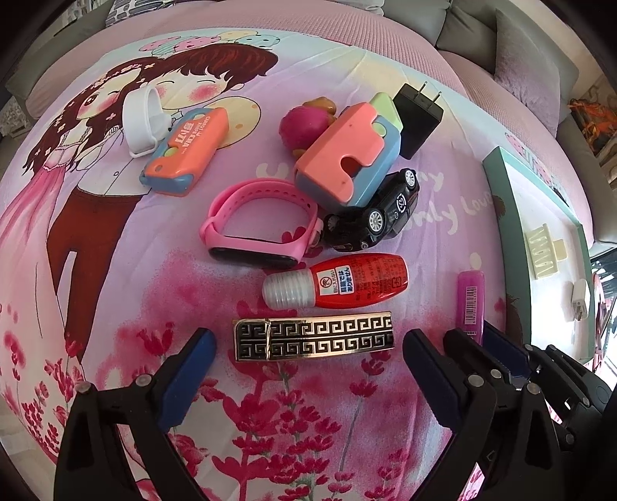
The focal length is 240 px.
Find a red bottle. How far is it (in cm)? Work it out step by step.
Position in the image: (354, 280)
Opposite edges: (330, 259), (339, 309)
Size in pixels = sqrt((339 - 330)^2 + (309 - 259)^2) = 51 px
Actual size ≈ 2.5 cm
Distance from the camera = focal length * actual size / size in pixels = 240 * 2.5 / 51 = 11.8 cm
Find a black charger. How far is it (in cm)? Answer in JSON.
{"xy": [420, 115], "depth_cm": 13.1}
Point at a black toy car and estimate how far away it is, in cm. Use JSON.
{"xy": [354, 230], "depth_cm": 11.0}
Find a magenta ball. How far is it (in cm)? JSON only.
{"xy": [300, 127], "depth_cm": 12.3}
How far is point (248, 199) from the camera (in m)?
0.13
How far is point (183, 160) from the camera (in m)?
0.11
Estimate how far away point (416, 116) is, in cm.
13.4
